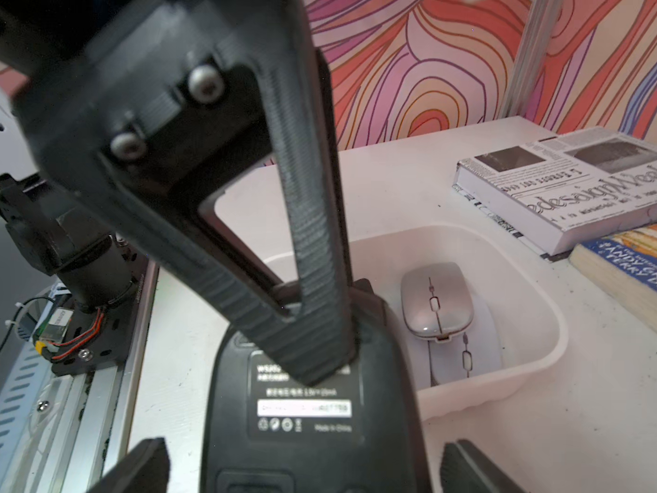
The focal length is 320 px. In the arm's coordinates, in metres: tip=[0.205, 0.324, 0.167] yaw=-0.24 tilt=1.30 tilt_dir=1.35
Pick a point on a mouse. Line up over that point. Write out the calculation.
Mouse: at (437, 304)
Spot straight below the gripper: (312, 458)
Gap right in the picture ~ 0.102 m
Gap up in the picture ~ 0.153 m
Picture right, in the arm's axes = (cos(yaw), sin(yaw)) = (cos(-0.24), sin(-0.24)) = (0.971, -0.238)
Picture up, in the arm's axes = (-sin(yaw), cos(yaw)) = (0.238, 0.971)
Move = gap right * picture right + gap up * picture up = 0.102 * (0.971, -0.238) + 0.153 * (0.238, 0.971) = (0.135, 0.124) m
Target = tip + move = (0.205, 0.324) + (0.135, 0.124) = (0.340, 0.448) m
Distance to move = sqrt(0.135**2 + 0.124**2) = 0.183 m
Already lined up (within 0.02 m)? 0.183 >= 0.02, so no
